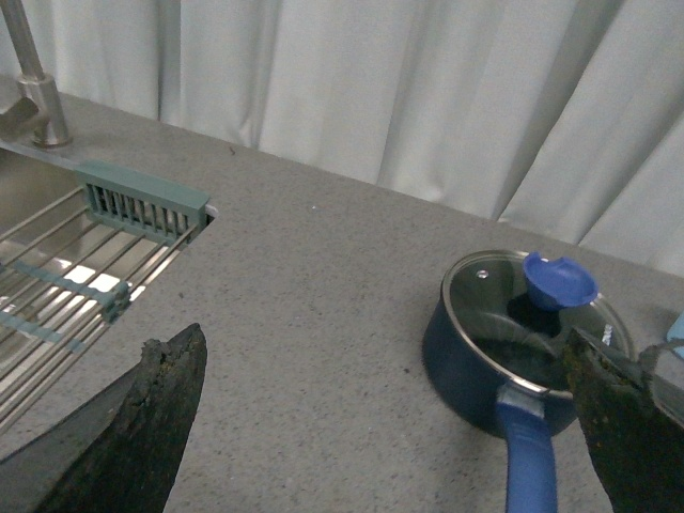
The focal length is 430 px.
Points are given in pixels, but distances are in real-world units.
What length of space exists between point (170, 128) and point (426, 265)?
19.21 inches

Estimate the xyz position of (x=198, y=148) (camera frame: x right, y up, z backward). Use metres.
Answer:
(-0.229, 0.184, -0.680)

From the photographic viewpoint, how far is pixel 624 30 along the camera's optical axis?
18.11 inches

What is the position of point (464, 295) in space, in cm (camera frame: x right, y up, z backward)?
(10.8, -2.9, -37.4)

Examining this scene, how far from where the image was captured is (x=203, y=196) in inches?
22.65

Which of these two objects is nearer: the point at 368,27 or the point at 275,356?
the point at 275,356

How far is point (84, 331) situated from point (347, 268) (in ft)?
0.94

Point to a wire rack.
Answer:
(63, 288)

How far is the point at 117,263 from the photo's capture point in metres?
0.54

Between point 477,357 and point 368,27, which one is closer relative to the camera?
point 477,357

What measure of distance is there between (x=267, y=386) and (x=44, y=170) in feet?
1.61

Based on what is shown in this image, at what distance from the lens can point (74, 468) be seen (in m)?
0.06

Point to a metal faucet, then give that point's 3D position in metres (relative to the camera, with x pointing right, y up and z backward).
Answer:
(33,75), at (-0.417, 0.254, -0.573)

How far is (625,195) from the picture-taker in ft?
1.87

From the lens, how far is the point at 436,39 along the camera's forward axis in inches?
21.22

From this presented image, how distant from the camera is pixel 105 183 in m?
0.57

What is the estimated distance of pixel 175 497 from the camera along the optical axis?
0.29 meters

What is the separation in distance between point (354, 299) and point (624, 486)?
1.292 ft

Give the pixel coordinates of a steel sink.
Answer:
(33, 187)
